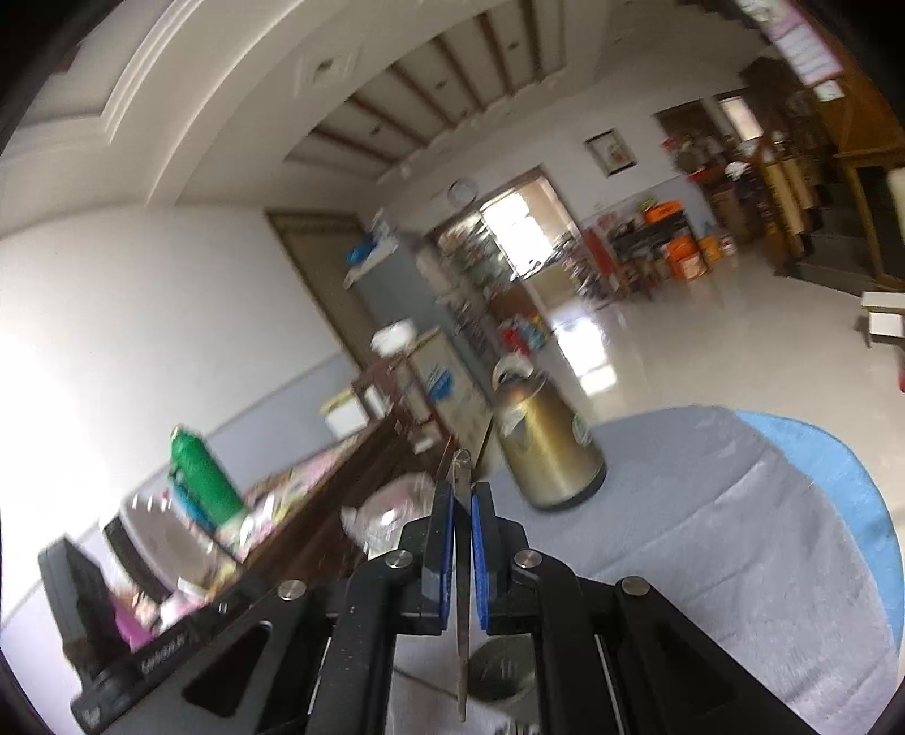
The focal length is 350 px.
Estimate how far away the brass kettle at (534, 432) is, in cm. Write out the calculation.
Actual span ≈ 12.4 cm
Endpoints: (502, 449), (574, 413)
Span in pixels = √((574 − 502)² + (449 − 413)²) = 80 px
Depth = focal length × actual span ÷ span in pixels = 350 × 12.4 ÷ 80 = 54.2 cm
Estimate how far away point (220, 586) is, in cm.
44.5
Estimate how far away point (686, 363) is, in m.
1.793
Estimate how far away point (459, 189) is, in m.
3.951
